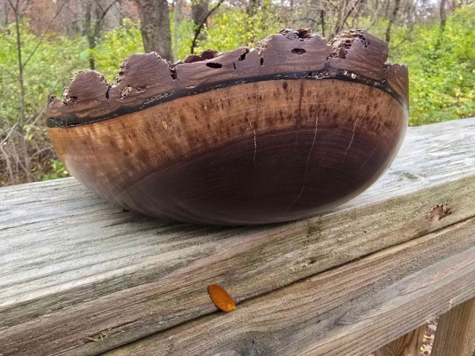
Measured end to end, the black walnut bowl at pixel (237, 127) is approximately 0.24 m.
